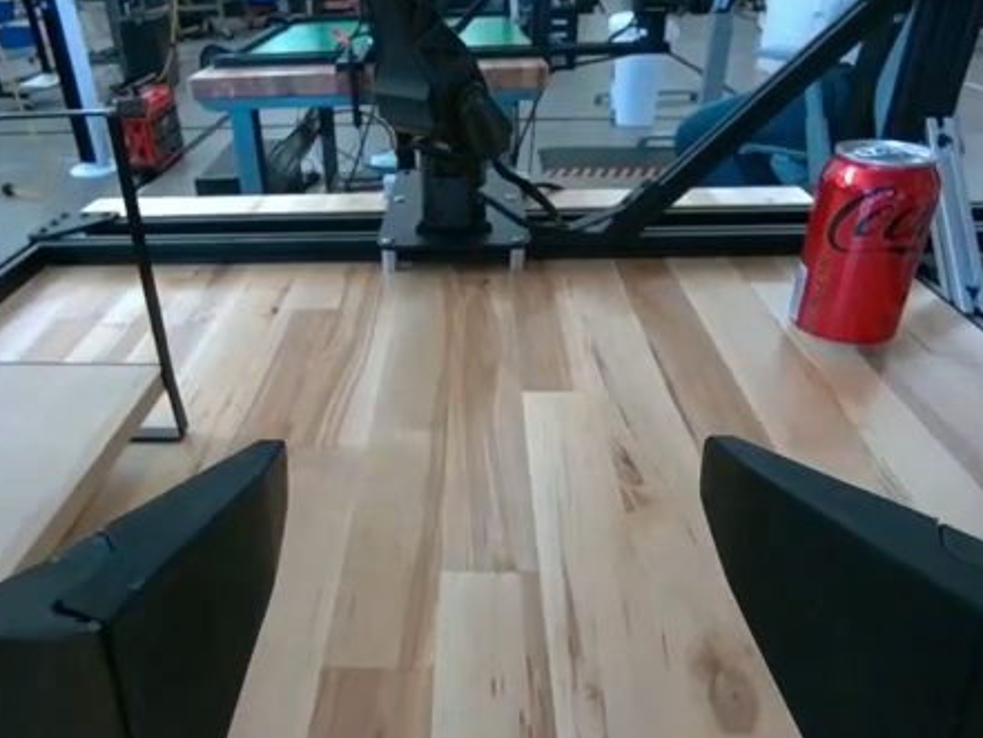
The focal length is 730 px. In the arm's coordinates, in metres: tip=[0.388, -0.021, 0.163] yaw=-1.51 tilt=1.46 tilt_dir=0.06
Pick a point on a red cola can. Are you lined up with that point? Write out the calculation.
Red cola can: at (879, 188)
Spot straight below the gripper: below the picture
Offset right in the picture ≈ 0.247 m
Offset up in the picture ≈ 0.329 m
Picture right, in the arm's axes = (cos(yaw), sin(yaw)) = (cos(-1.51), sin(-1.51)) = (0.061, -0.998)
Picture up, in the arm's axes = (-sin(yaw), cos(yaw)) = (0.998, 0.061)
Move = offset right × picture right + offset up × picture up = 0.247 × (0.061, -0.998) + 0.329 × (0.998, 0.061) = (0.343, -0.226) m
Goal = tip + move = (0.388, -0.021) + (0.343, -0.226) = (0.731, -0.247) m
Distance to move = √(0.343² + (-0.226)²) = 0.411 m
Lined up (within 0.02 m)? 0.411 ≥ 0.02, so no
